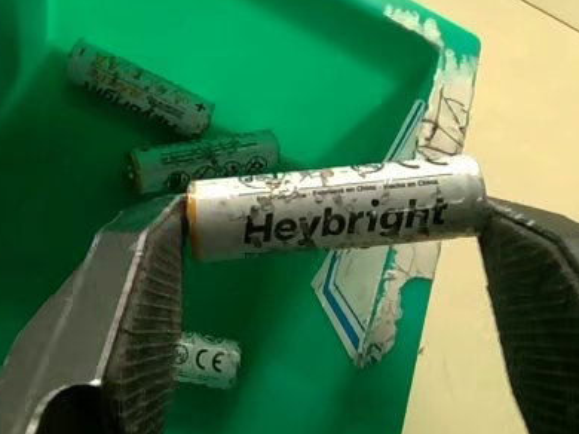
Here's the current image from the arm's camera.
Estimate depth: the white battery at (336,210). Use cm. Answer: Estimated at 9.8 centimetres.
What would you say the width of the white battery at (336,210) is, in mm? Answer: Somewhere near 14 millimetres.
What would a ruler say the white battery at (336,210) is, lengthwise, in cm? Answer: Probably 4.9 centimetres.
